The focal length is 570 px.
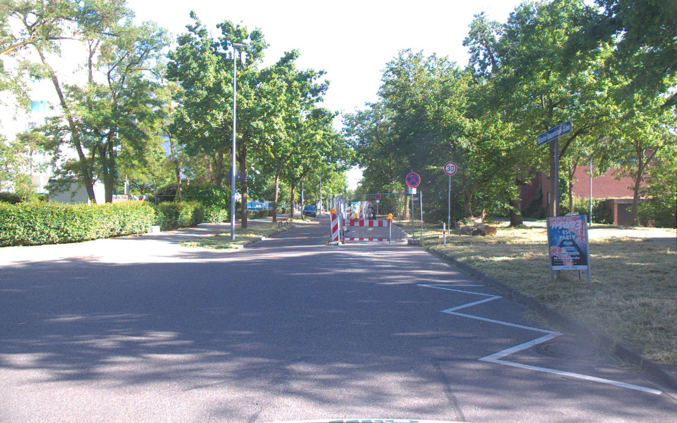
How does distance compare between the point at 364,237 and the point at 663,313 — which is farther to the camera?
the point at 364,237

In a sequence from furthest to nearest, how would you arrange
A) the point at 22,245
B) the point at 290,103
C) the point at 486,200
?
the point at 486,200
the point at 290,103
the point at 22,245

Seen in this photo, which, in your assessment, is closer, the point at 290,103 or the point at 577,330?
the point at 577,330

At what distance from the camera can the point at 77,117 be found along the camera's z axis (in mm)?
32373

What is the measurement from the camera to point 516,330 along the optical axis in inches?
284

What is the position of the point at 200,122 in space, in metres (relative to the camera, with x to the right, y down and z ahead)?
(-8.02, -4.55, 31.72)

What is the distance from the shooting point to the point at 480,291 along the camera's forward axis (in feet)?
34.6

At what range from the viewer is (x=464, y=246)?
19507 mm

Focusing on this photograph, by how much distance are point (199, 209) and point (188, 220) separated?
2.61m

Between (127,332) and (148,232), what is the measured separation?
2531cm

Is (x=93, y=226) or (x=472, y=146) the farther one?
(x=472, y=146)

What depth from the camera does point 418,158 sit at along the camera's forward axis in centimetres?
3345

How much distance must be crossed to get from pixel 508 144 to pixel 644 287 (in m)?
22.6

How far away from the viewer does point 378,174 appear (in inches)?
2965

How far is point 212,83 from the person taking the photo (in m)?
30.5

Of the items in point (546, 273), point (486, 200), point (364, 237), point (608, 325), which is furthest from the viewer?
point (486, 200)

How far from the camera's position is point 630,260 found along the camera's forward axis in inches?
523

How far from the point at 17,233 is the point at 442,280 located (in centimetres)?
1677

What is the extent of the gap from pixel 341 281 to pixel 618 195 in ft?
158

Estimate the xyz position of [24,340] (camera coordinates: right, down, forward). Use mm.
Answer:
(-3902, 1545, 6953)

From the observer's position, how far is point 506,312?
8.38 m

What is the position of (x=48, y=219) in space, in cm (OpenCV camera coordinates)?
(-1124, 43, 2163)

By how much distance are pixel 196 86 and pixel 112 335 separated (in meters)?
24.0
